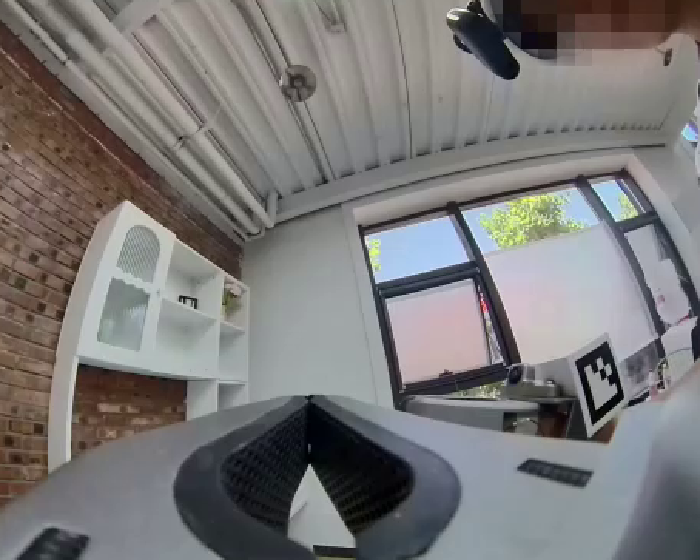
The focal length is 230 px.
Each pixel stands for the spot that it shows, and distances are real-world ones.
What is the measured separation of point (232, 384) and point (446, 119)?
2.527 m

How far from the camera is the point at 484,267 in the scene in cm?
187.5

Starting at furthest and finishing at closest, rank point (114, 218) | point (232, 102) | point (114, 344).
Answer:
point (232, 102)
point (114, 218)
point (114, 344)

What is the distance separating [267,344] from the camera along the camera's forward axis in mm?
1695

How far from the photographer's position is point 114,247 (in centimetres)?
61.1

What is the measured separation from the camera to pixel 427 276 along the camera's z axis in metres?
1.977

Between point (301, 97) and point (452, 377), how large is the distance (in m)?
2.050

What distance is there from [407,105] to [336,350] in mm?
1910

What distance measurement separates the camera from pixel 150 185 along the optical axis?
44.15 inches

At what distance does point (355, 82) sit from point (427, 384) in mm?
2227

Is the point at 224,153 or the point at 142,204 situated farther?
the point at 224,153

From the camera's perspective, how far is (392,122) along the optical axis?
1697 mm

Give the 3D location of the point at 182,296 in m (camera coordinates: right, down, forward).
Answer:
(-0.988, 0.107, 1.173)

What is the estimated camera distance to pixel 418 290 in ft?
6.485

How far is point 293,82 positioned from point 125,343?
4.707 ft

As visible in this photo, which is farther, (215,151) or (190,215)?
(190,215)

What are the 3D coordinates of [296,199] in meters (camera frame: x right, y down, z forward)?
(-0.497, -0.777, 2.134)

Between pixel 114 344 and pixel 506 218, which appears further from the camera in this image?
pixel 506 218

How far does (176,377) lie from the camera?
892mm

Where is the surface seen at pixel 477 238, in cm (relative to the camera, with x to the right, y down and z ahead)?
(118.8, -37.7, 208.4)

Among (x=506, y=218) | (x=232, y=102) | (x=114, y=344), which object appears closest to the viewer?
(x=114, y=344)

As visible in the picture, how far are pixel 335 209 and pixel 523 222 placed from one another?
1842 millimetres

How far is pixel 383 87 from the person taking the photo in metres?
1.422
